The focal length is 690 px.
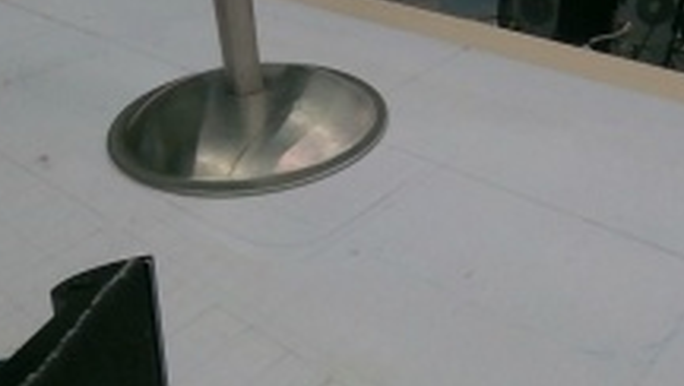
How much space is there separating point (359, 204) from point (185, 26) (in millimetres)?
267

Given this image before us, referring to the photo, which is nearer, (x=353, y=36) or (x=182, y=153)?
(x=182, y=153)

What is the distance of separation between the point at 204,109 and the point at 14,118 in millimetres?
116

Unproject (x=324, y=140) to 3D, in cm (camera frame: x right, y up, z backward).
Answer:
(-0.8, 2.5, -34.3)

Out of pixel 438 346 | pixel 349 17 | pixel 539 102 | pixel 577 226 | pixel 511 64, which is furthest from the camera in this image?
pixel 349 17

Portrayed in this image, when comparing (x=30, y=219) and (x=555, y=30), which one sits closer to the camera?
(x=30, y=219)

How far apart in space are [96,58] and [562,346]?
1.192 ft

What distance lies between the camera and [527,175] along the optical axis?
0.318m

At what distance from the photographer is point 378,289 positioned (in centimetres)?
25.7

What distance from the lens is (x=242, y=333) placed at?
0.242 m

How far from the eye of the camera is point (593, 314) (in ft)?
0.781

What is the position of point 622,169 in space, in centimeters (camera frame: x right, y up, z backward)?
(13.0, 1.1, -31.7)

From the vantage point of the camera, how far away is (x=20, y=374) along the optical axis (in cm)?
6.8

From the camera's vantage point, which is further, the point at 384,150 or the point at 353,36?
the point at 353,36

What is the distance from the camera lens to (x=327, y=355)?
23.0cm

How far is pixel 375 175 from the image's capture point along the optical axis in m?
0.325

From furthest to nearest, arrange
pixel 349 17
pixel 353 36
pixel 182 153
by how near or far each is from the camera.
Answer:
pixel 349 17 > pixel 353 36 > pixel 182 153

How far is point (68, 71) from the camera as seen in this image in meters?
0.452

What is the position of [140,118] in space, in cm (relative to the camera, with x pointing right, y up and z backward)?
(-10.6, 3.9, -37.6)

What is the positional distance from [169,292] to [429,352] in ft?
0.337

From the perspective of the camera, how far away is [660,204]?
292 millimetres

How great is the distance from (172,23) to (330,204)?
0.888 ft
